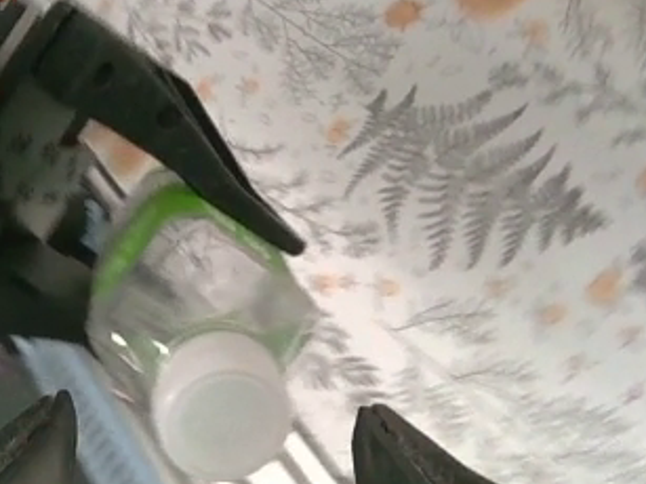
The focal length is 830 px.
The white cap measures 3.1 cm across.
